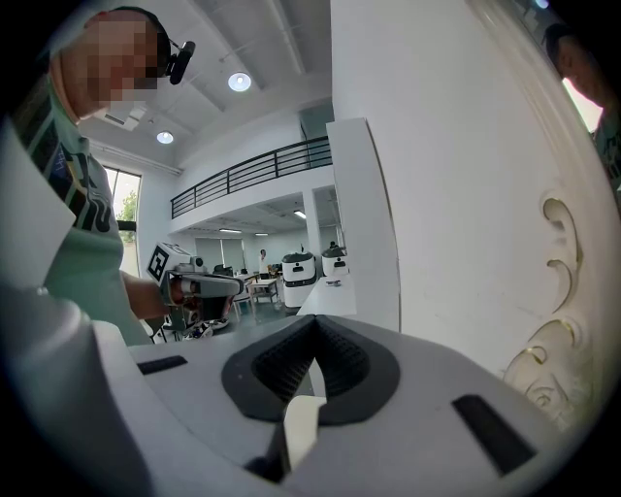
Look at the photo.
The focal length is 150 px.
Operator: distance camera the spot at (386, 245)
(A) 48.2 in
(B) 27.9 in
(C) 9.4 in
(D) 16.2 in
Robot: (B) 27.9 in
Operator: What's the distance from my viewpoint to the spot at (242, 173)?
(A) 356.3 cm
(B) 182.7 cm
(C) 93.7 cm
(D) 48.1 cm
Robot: (A) 356.3 cm
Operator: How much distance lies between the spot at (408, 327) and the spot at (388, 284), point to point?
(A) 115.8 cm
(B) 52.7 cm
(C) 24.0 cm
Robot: (C) 24.0 cm
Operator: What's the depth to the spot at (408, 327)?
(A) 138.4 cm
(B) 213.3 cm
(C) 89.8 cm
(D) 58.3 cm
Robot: (D) 58.3 cm
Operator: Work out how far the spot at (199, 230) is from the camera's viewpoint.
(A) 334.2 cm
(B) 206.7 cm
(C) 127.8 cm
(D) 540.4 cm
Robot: (D) 540.4 cm
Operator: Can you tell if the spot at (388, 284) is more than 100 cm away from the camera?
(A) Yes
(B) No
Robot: (B) No
